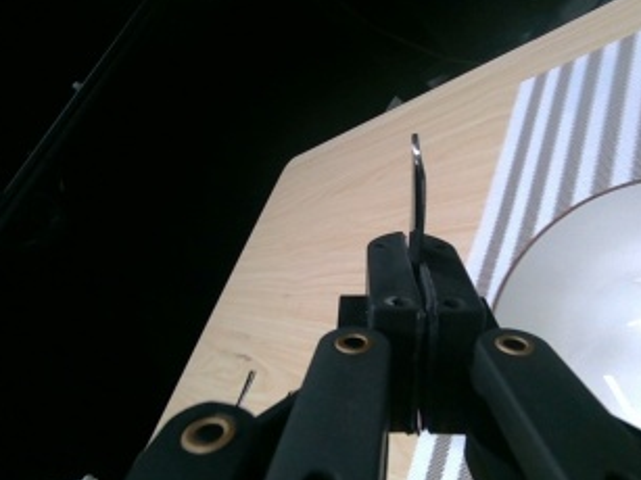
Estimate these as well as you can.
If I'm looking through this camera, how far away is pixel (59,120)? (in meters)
1.135 m

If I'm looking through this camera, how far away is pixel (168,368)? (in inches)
50.6 in

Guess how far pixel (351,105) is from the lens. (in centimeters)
162.5 cm

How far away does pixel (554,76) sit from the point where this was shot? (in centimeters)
34.6 cm

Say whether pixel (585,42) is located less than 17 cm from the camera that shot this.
no

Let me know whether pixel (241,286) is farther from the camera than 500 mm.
yes

